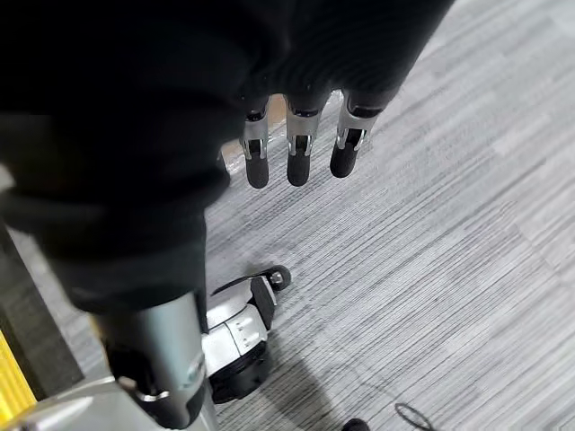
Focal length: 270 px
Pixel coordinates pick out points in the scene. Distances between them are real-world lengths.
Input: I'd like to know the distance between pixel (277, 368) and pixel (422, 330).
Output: 32.9 centimeters
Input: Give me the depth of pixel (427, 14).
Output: 5.7 centimeters
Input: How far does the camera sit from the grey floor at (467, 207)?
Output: 61.4 centimeters
